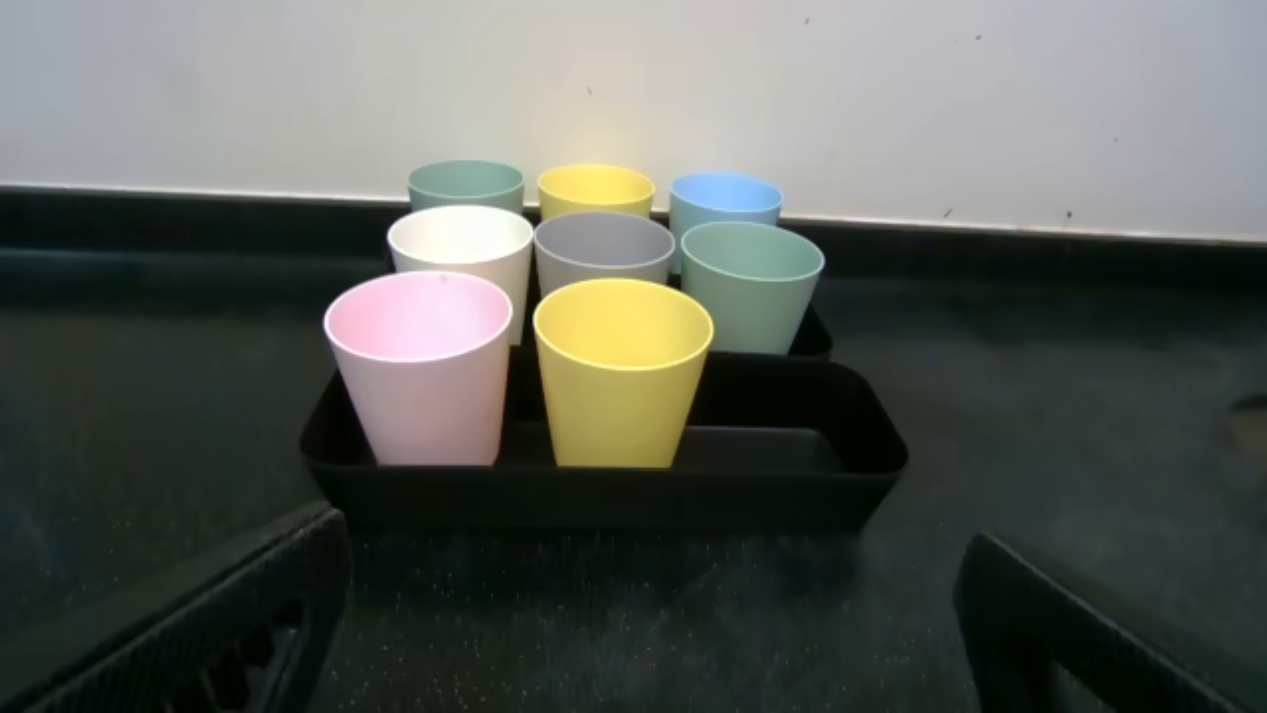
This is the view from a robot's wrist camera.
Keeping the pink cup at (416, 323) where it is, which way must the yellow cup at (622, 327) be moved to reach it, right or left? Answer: left
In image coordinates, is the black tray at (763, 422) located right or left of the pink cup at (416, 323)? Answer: right
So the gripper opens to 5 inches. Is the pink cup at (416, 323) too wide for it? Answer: no
